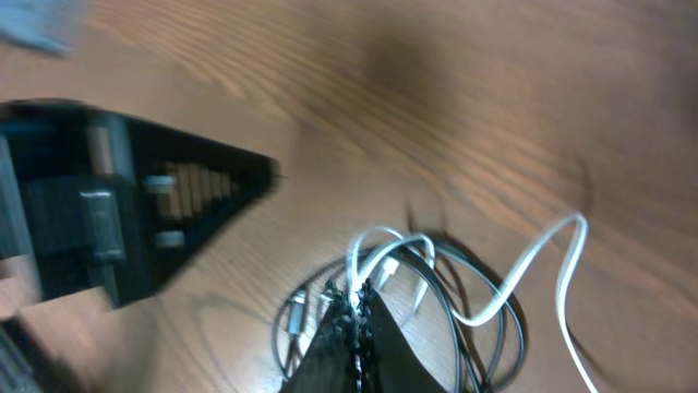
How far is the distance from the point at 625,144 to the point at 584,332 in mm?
146

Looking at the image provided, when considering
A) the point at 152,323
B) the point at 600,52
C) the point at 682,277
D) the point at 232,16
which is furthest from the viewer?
the point at 232,16

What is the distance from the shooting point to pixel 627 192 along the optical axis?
0.862 ft

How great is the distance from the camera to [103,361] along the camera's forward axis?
393 millimetres

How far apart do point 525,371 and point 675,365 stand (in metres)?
0.09

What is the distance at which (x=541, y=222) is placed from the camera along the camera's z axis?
10.94 inches

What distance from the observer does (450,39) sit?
33.3cm

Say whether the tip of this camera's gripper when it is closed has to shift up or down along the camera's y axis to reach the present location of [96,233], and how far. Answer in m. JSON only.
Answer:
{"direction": "up", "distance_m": 0.021}

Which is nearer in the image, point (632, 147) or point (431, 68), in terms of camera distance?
point (632, 147)

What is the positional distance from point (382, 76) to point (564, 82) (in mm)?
159

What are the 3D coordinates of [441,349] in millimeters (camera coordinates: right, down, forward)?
(77, 125, 284)

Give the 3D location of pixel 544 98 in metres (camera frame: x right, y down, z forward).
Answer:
(0.167, -0.081, 0.295)

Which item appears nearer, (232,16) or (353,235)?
(353,235)

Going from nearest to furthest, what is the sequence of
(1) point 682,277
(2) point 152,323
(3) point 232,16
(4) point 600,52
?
(1) point 682,277, (4) point 600,52, (2) point 152,323, (3) point 232,16

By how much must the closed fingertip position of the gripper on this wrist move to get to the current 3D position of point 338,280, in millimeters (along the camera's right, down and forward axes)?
(-6, 43, 228)

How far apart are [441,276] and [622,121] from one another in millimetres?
186

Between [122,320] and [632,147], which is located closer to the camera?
[632,147]

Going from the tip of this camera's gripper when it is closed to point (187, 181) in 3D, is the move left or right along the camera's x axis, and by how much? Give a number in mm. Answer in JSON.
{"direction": "left", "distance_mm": 61}

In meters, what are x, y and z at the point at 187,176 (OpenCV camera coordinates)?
(-0.061, -0.007, 0.136)

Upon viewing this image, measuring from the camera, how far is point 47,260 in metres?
0.12

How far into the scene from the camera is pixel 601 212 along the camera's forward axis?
0.872 feet

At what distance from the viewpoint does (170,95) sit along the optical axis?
0.44 meters

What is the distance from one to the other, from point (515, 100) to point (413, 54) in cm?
10.5

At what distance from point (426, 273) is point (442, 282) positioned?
0.048ft

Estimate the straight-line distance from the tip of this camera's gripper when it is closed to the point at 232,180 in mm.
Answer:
93

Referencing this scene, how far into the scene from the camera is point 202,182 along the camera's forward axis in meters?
0.14

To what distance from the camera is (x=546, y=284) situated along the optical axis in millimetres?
268
